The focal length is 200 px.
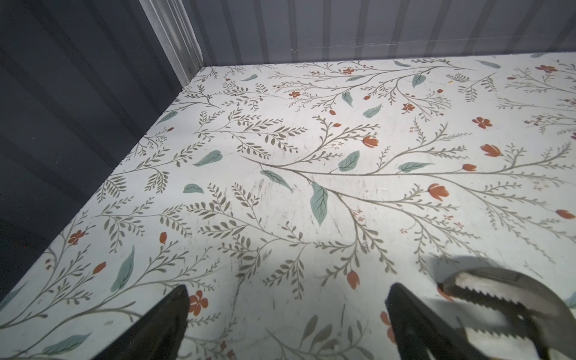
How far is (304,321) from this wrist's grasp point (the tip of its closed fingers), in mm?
46

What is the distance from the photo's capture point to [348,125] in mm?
231

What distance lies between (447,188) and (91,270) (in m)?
0.298

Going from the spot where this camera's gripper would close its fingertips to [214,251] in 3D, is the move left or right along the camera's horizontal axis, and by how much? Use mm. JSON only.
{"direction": "left", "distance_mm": 58}

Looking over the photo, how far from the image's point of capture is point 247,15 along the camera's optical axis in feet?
1.132

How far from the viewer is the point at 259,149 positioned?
0.223m

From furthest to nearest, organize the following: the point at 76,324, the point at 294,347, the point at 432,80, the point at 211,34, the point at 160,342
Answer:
1. the point at 211,34
2. the point at 432,80
3. the point at 76,324
4. the point at 294,347
5. the point at 160,342

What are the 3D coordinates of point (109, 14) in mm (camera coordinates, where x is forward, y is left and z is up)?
(270, 239, 207)

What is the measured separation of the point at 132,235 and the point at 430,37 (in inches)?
18.56

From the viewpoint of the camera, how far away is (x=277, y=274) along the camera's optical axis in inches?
5.70

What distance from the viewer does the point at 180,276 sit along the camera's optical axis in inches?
5.95

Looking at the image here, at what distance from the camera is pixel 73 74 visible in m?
0.234

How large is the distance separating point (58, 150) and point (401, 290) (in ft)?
1.115

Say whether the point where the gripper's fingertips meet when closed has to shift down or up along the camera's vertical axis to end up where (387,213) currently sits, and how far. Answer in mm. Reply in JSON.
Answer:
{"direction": "up", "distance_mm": 26}

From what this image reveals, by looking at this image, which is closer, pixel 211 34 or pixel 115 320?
pixel 115 320

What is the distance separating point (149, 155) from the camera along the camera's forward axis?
0.784ft

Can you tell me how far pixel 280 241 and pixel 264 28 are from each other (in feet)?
1.164

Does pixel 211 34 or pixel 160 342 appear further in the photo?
pixel 211 34

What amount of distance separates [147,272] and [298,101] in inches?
9.23

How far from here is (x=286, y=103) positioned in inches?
10.66

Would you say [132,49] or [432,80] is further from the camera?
[132,49]

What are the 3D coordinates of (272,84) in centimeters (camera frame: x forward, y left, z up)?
(30.5, 2.5, 13.4)

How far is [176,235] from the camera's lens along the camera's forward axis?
173 millimetres

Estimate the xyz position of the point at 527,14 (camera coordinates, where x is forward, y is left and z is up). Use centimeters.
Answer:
(28.6, -33.8, 21.9)

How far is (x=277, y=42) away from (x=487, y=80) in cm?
31.5

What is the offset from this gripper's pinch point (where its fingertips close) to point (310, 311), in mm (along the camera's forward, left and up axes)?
(35, -14, -28)

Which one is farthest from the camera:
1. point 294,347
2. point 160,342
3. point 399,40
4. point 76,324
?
point 399,40
